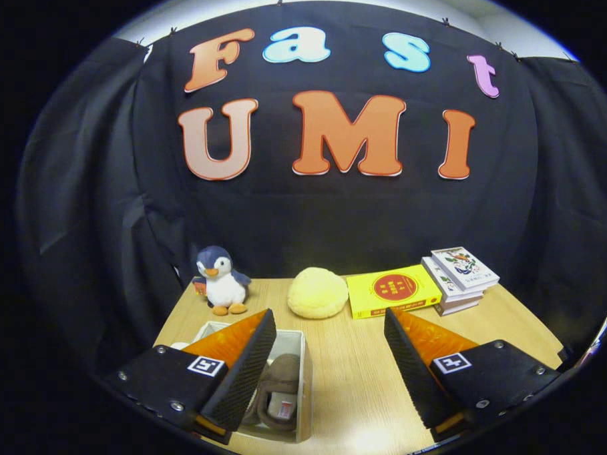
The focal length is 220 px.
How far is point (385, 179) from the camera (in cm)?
73.6
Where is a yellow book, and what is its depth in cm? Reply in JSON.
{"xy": [400, 289], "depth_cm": 61.0}
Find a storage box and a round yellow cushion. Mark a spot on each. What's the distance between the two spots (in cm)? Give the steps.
Storage box: pixel (290, 342), depth: about 34.5 cm
Round yellow cushion: pixel (320, 289), depth: about 54.2 cm
Offset in the image plane: about 7.6 cm
Depth offset = 54.2 - 34.5 = 19.7 cm
Distance = sqrt(offset in the image plane^2 + depth offset^2) = sqrt(7.6^2 + 19.7^2) = 21.1 cm
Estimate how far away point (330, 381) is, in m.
0.357
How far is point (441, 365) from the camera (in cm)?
6.2
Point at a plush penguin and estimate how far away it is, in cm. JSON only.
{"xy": [225, 282], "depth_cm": 54.5}
